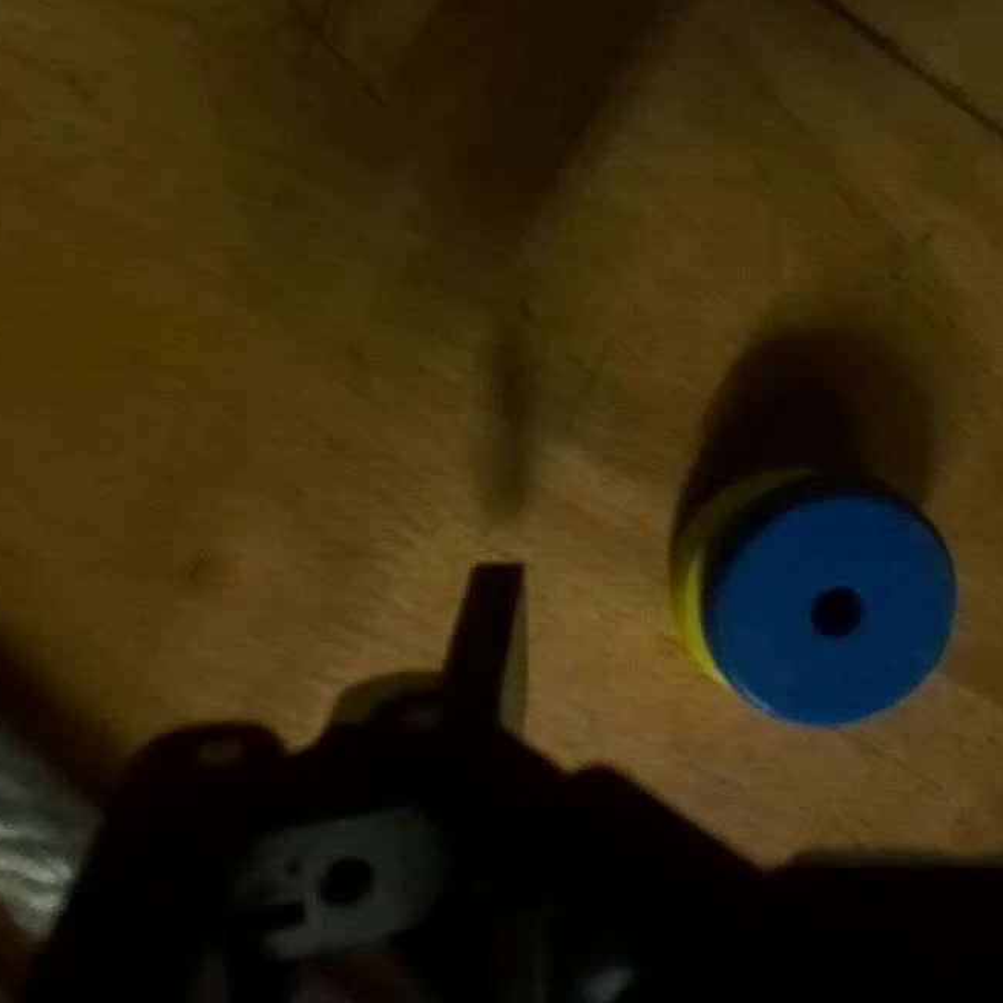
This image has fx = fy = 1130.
Is the wooden board seen at (x=217, y=307) to the right of the round blue block seen at (x=830, y=586) or to the left of it, in the image?
A: right
B: left
B
I need to know whether the round blue block seen at (x=830, y=586) is narrow enough for fingers that open to 5 centimeters. Is it?
A: Yes
B: No
A
On screen, must the round blue block seen at (x=830, y=586) move down or up to reach the wooden board seen at (x=217, y=307)?
A: down
B: up
B
